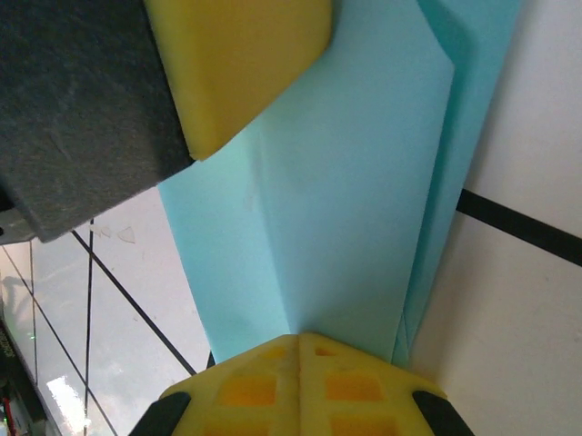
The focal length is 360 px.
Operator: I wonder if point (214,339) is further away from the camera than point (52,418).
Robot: no
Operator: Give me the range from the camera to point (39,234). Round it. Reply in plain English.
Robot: Roughly 6 cm from the viewpoint.
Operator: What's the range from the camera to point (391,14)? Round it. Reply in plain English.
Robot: Somewhere near 6 cm.
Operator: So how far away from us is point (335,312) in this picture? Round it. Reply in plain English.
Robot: That's 8 cm.
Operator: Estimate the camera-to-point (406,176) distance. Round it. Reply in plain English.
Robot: Somewhere near 7 cm.
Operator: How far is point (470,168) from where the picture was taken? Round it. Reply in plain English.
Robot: The camera is 6 cm from point (470,168).
